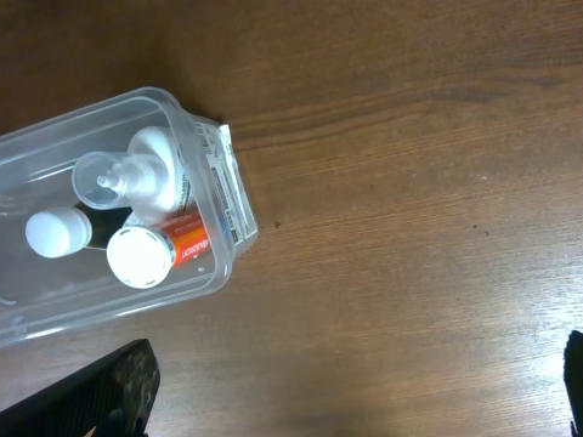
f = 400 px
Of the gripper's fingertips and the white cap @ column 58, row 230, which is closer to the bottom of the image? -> The gripper's fingertips
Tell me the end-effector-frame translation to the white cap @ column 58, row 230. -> Left by 17.6 centimeters / down by 3.5 centimeters / forward by 14.1 centimeters
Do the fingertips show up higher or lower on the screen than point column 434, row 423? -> Higher
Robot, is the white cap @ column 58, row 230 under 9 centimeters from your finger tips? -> Nope
